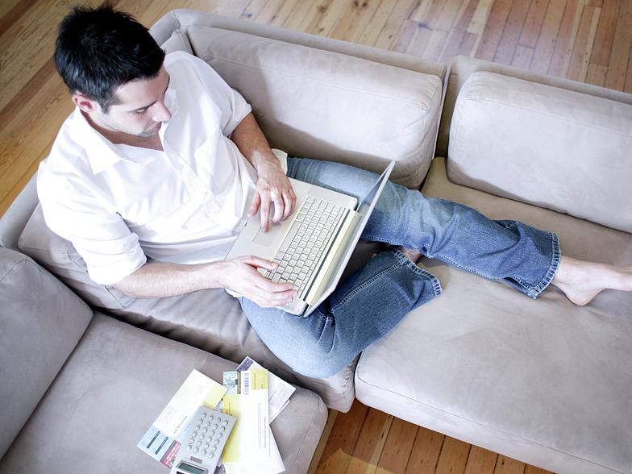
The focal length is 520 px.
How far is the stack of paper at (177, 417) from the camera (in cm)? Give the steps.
Edge pixels: (212, 379), (153, 458)
Actual size ≈ 23.2 cm
Size in the image = √((212 - 153)² + (458 - 379)²) = 99 px
Depth = focal length · actual size / size in the image = 520 · 23.2 / 99 = 121.9 cm
